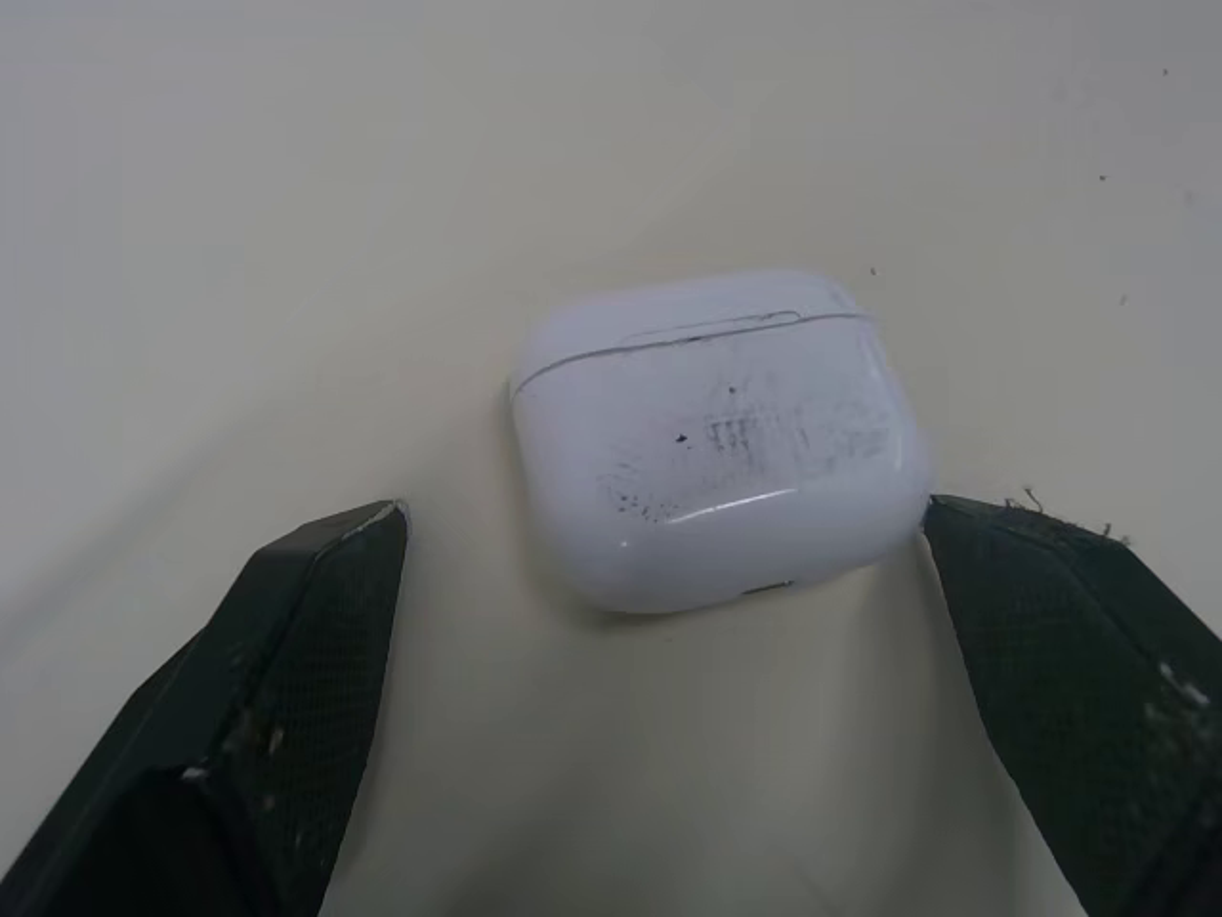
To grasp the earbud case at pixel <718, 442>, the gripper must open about 4.7 centimetres.
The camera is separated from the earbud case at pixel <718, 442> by 8.5 centimetres.
